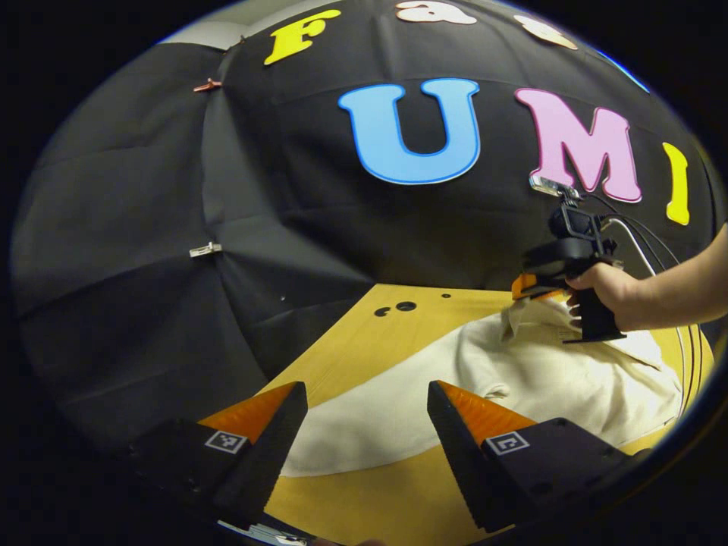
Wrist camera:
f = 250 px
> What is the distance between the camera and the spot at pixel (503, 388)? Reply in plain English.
Its depth is about 265 mm.
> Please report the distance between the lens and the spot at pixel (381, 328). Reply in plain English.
Depth: 515 mm.
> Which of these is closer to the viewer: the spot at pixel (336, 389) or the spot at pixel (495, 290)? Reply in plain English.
Pretty sure it's the spot at pixel (336, 389).
